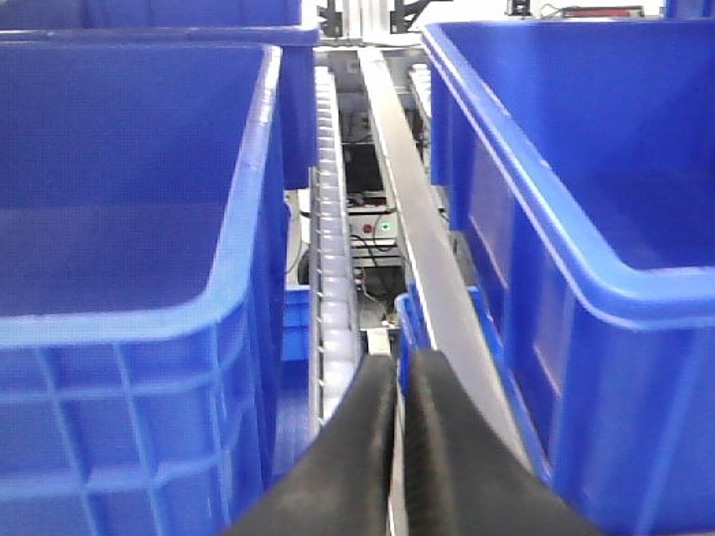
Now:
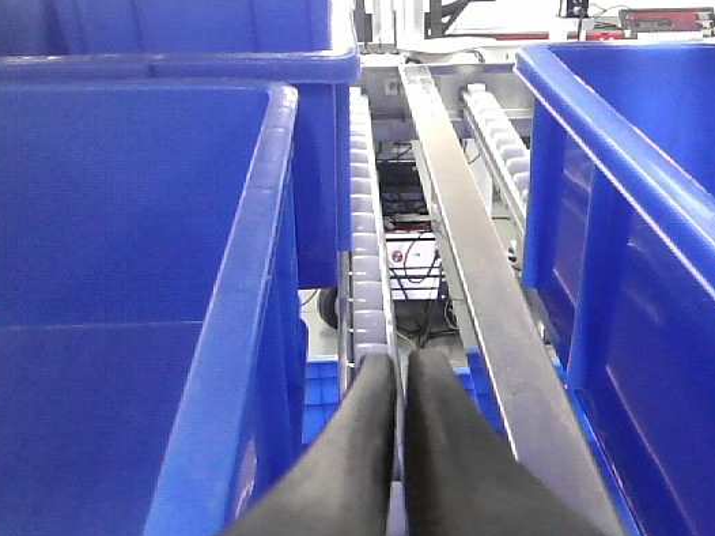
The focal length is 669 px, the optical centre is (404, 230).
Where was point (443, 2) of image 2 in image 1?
[406, 1]
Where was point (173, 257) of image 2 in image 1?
[200, 160]
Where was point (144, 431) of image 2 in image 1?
[188, 257]
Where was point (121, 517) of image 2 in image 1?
[181, 292]
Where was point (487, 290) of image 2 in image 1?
[404, 181]
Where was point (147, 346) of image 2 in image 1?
[183, 217]
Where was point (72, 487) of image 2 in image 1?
[149, 281]
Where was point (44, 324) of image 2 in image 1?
[113, 206]
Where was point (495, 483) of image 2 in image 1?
on the gripper
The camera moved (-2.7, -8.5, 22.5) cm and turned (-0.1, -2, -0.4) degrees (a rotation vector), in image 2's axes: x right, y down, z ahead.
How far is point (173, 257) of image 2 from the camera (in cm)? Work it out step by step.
In image 1: (200, 160)
Lens distortion: small
Corrected for the turn = (200, 160) rotated by (0.1, 2, 0.4) degrees = (226, 158)
Parallax in y = 158 − 257 = -99 px
Pixels from centre = 158 − 230 = -72 px
Depth = (focal length × move down − pixels from centre × move ahead) / parallax = (669 × (-8.5) − (-72) × 22.5) / (-99) = (-5686.5 − (-1620)) / (-99) = -4066.5 / (-99) = 41.1 cm
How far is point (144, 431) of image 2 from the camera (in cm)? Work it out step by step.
In image 1: (188, 257)
Lens distortion: small
Corrected for the turn = (188, 257) rotated by (0.1, 2, 0.4) degrees = (213, 254)
Parallax in y = 254 − 431 = -177 px
Pixels from centre = 254 − 230 = 24 px
Depth = (focal length × move down − pixels from centre × move ahead) / parallax = (669 × (-8.5) − 24 × 22.5) / (-177) = (-5686.5 − 540) / (-177) = -6226.5 / (-177) = 35.2 cm
